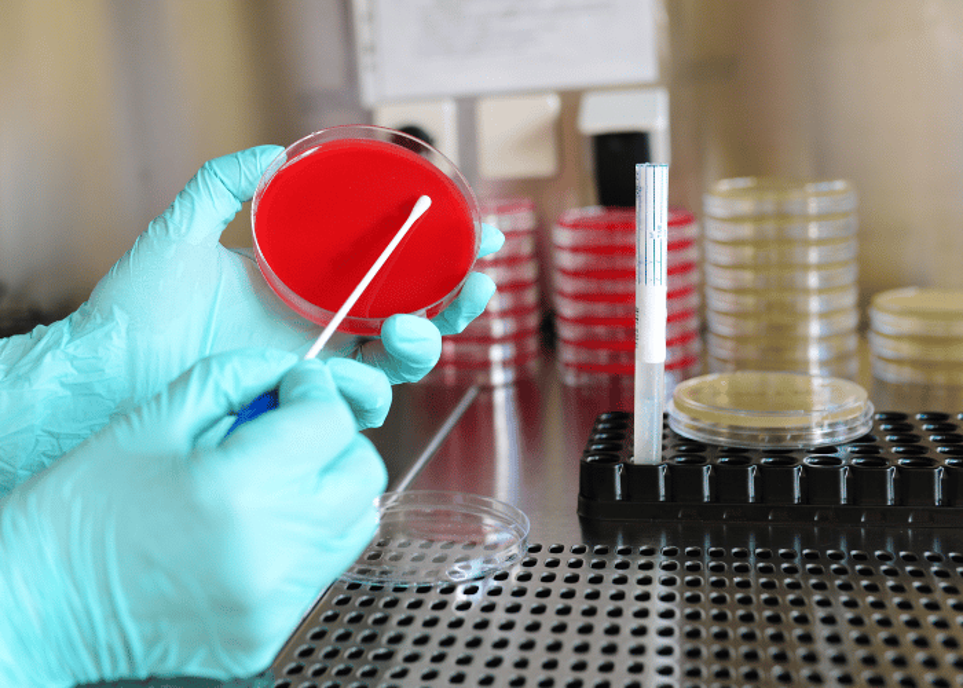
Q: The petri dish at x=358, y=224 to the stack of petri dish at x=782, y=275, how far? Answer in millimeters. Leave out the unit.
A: 316
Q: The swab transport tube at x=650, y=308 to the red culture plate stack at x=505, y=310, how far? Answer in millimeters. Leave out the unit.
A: 262
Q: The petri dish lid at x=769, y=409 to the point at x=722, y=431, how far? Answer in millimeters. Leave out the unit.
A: 27
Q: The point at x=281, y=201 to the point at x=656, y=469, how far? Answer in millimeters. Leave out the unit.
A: 191
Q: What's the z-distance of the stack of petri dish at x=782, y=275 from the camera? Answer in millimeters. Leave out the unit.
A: 783
